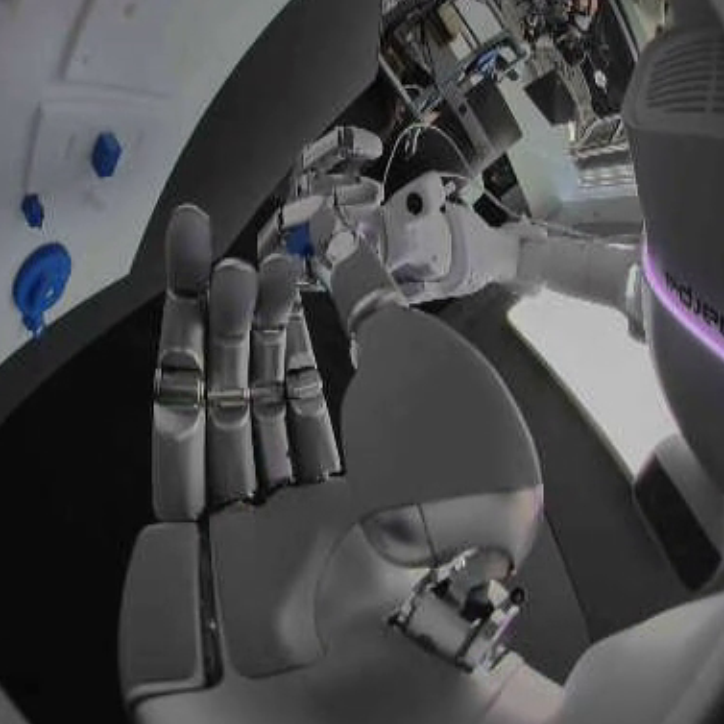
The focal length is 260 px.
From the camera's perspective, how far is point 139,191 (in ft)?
0.561

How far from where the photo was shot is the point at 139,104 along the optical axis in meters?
0.099

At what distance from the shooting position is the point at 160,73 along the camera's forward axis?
0.314 feet

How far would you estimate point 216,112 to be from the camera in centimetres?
19.0

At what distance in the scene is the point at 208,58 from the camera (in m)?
0.122

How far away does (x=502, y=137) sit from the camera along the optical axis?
32.09 inches
